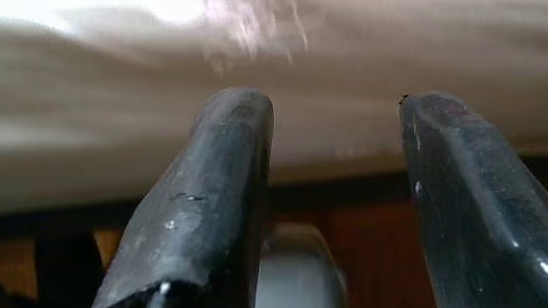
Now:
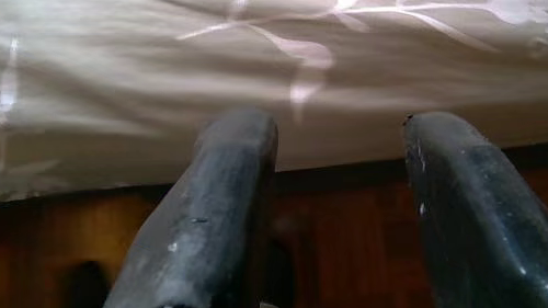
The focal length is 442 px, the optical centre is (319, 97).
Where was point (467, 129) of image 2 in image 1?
on the gripper
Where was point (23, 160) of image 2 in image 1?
out of view
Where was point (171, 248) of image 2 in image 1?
on the gripper
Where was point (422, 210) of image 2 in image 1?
on the gripper
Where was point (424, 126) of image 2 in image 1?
on the gripper
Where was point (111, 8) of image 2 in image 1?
out of view
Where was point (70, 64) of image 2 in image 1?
out of view
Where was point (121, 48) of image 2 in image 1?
out of view
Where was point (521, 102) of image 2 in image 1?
hidden
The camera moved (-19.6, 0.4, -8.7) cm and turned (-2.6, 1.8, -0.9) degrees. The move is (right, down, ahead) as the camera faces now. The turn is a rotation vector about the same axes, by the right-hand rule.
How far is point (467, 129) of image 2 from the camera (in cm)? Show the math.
In image 1: it moves with the camera, so can't triangulate
Depth ≈ 8.3 cm
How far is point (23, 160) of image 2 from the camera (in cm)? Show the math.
In image 1: out of view, so can't triangulate
Depth ≈ 30.6 cm
